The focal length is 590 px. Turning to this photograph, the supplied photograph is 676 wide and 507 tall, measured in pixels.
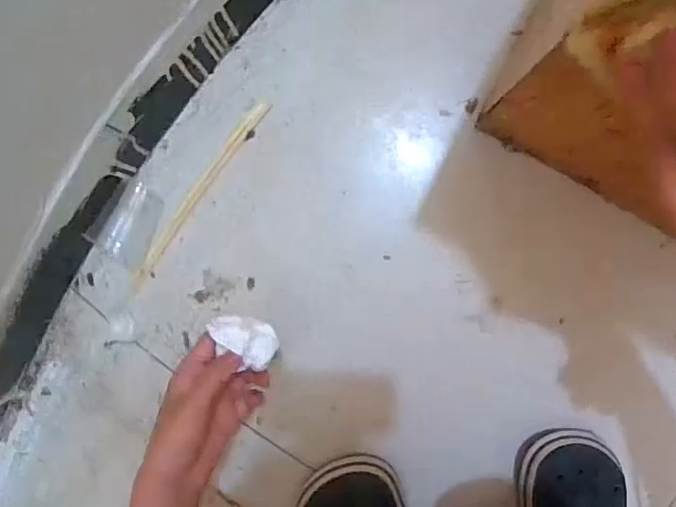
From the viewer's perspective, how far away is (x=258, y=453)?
56.8 centimetres

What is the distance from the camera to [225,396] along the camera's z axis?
45.8 centimetres

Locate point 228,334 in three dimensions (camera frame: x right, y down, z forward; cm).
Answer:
(-8.0, 5.6, 41.6)

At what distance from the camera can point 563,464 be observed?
1.650ft

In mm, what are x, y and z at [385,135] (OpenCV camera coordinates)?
(43, -114, 555)

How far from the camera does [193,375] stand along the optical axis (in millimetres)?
427

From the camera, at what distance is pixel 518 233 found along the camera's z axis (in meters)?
0.56

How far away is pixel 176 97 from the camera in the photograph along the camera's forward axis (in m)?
0.54

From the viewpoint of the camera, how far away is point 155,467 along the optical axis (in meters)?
0.40

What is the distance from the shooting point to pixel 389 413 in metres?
0.56

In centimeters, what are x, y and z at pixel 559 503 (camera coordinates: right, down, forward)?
(20.7, 24.4, 49.9)

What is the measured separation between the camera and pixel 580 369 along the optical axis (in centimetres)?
55.1
